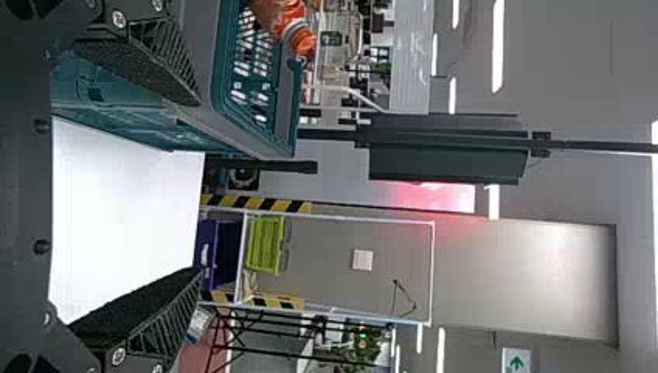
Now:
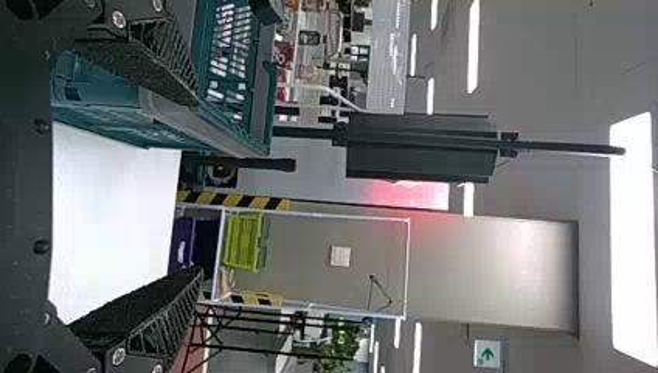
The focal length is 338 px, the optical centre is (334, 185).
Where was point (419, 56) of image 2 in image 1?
[440, 57]
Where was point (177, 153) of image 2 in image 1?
[201, 155]
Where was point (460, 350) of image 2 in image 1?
[486, 358]
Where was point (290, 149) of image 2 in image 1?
[315, 151]
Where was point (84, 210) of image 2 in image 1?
[109, 214]
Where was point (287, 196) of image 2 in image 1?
[309, 199]
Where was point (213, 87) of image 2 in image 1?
[237, 88]
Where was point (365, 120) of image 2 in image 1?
[389, 121]
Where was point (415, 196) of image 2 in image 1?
[439, 199]
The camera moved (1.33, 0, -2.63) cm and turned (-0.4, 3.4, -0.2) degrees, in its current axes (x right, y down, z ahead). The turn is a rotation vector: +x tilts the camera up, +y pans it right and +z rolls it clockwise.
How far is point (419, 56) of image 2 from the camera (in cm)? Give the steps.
Same point in image 1: (440, 57)
Lens distortion: small
Without the rotation = (440, 57) rotated by (0.4, -3.4, 0.2) degrees = (419, 57)
Parallax in y = 57 − 56 = 1 px, too small to triangulate
Depth ≈ 747.4 cm
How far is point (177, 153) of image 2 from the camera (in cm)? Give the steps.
Same point in image 1: (201, 155)
Lens distortion: small
Without the rotation = (201, 155) rotated by (0.4, -3.4, 0.2) degrees = (177, 151)
Parallax in y = 151 − 153 = -2 px, too small to triangulate
Depth ≈ 76.4 cm
